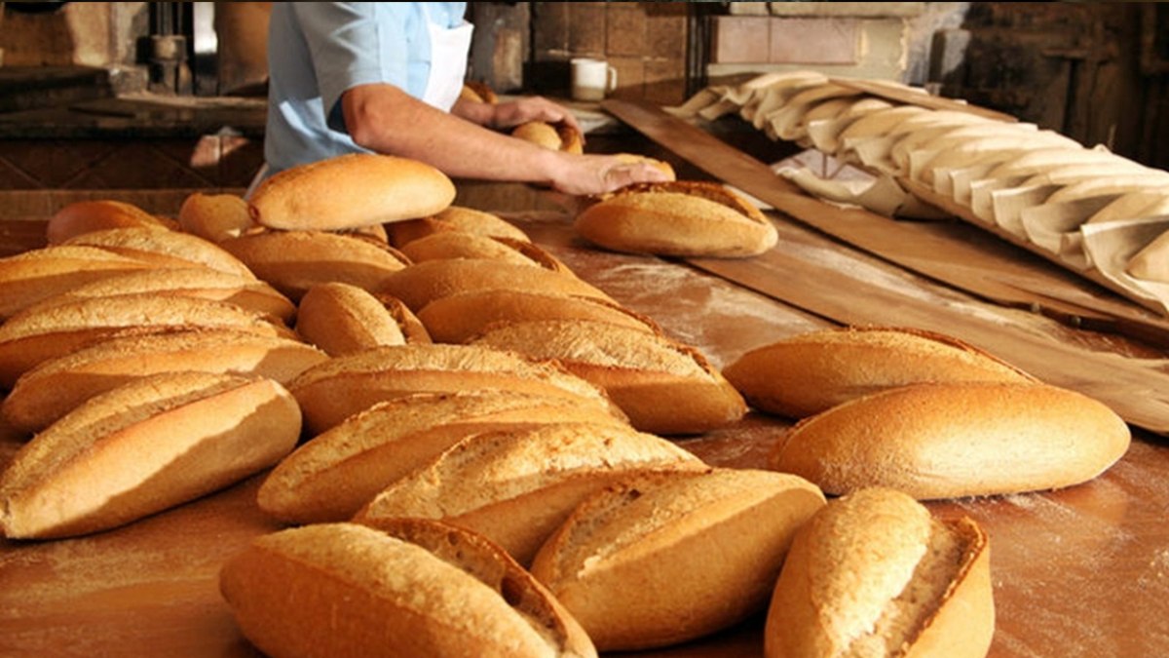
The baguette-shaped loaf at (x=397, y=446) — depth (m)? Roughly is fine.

About 1.42 meters

